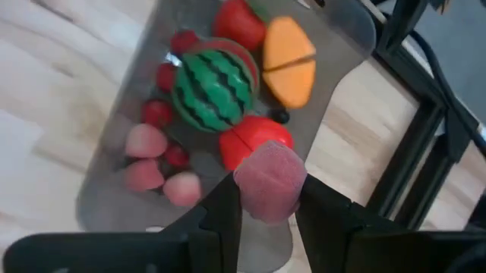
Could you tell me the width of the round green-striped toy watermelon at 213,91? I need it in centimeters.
Approximately 6 centimeters
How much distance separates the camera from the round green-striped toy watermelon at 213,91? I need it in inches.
Approximately 6 inches
